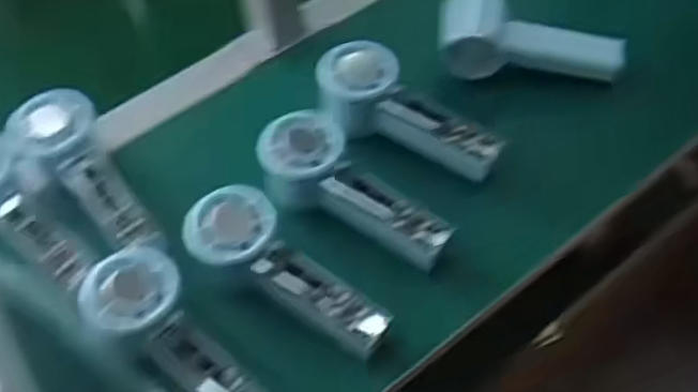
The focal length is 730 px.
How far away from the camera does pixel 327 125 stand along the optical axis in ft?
1.73

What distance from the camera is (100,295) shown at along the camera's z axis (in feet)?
1.50

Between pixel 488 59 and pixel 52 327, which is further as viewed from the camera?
pixel 488 59

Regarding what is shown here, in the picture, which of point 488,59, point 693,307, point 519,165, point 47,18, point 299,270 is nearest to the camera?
point 299,270

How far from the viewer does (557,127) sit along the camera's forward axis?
64.5 centimetres

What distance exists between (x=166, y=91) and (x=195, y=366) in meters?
0.28

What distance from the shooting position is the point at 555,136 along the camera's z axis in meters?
0.65

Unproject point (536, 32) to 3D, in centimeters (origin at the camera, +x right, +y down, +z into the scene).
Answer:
(16.9, -14.7, 65.3)

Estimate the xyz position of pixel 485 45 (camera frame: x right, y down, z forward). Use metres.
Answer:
(0.113, -0.124, 0.600)

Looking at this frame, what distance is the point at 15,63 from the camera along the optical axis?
95.4 centimetres

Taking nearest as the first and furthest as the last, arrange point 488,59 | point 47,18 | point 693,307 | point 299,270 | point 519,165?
1. point 299,270
2. point 488,59
3. point 519,165
4. point 693,307
5. point 47,18

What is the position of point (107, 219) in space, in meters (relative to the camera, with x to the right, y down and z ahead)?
(-0.174, 0.017, 0.525)

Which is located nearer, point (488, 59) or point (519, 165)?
point (488, 59)

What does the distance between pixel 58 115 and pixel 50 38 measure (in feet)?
1.58

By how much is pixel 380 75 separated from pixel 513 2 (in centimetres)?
28.0

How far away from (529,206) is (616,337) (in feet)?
1.05

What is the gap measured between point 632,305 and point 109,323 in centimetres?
65.4

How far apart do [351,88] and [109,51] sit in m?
0.57

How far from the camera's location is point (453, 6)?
0.62m

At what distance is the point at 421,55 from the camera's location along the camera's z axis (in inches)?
24.29

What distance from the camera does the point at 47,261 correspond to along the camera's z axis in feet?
1.67

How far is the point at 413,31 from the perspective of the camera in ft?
2.06

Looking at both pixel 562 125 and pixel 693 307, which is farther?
pixel 693 307
